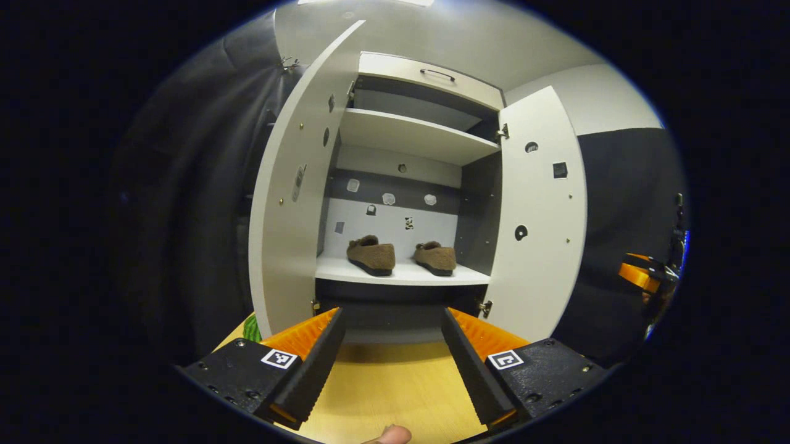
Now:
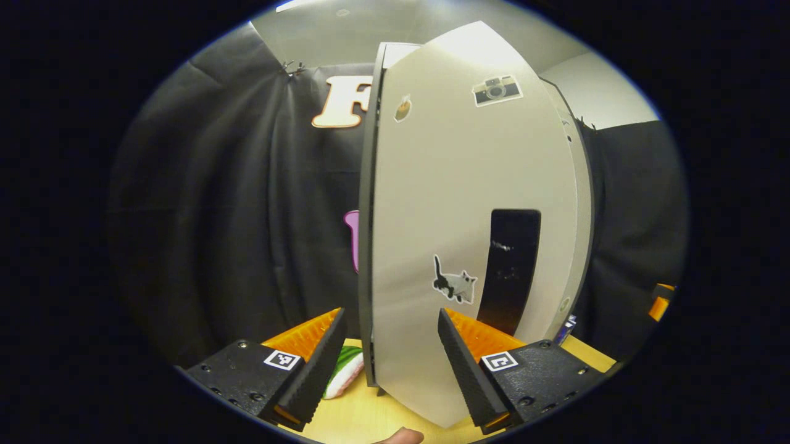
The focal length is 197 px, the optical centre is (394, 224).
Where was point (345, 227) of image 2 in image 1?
hidden
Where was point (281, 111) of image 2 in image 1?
[270, 98]
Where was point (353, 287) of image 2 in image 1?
hidden
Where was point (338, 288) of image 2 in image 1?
hidden
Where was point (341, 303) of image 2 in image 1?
hidden
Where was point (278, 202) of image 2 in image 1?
[251, 172]
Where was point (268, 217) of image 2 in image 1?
[241, 182]
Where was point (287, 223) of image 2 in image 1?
hidden
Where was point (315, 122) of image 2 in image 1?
hidden
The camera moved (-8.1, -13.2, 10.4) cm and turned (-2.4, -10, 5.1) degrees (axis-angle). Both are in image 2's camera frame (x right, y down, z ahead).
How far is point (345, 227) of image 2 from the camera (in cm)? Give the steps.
In image 1: hidden, so can't triangulate
Depth by eye: about 65.2 cm
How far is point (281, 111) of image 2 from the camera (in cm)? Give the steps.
In image 1: (270, 98)
Lens distortion: too large to triangulate
Depth by eye: about 55.4 cm
